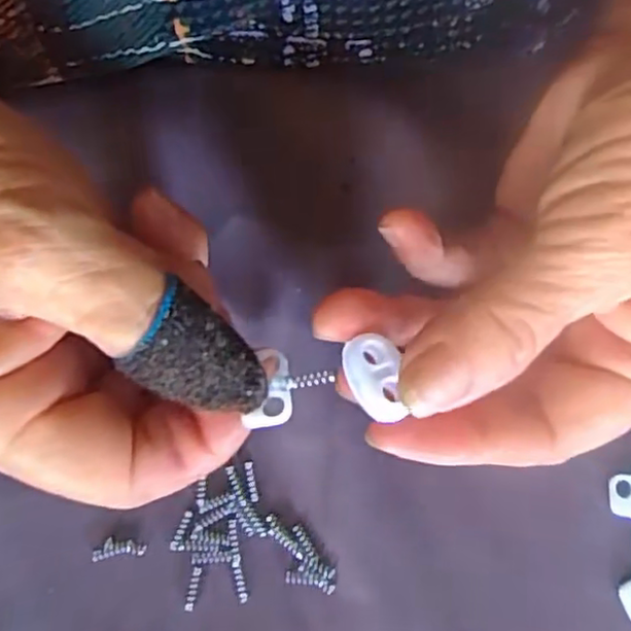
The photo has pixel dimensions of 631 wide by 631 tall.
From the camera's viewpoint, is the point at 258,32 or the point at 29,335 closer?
the point at 29,335

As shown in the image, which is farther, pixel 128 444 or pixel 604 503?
pixel 604 503

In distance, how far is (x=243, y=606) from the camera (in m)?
0.192

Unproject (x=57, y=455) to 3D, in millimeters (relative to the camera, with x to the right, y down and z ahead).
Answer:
(-54, 29, 139)

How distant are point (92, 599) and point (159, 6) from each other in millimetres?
173

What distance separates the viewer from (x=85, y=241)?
0.437ft

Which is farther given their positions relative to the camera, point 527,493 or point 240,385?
point 527,493

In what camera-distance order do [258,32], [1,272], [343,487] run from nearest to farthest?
1. [1,272]
2. [343,487]
3. [258,32]

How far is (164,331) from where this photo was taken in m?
0.135

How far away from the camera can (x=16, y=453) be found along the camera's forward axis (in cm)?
13.8

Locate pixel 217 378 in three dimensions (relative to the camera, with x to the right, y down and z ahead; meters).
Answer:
(-0.021, 0.014, 0.146)

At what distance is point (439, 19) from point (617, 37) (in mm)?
54

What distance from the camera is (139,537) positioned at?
0.643 ft

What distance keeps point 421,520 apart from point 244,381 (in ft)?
0.266

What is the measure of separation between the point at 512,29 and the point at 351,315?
0.114 metres

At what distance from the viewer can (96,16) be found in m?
0.196

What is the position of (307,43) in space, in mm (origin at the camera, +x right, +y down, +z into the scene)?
(-3, -86, 214)

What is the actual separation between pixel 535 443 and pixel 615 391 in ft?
0.074

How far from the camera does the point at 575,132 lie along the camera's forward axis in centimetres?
15.9

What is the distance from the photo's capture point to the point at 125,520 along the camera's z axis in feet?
0.649

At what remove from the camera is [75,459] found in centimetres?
14.1

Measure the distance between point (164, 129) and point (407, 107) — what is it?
0.262 feet

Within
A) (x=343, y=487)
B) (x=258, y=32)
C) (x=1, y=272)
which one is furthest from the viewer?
(x=258, y=32)
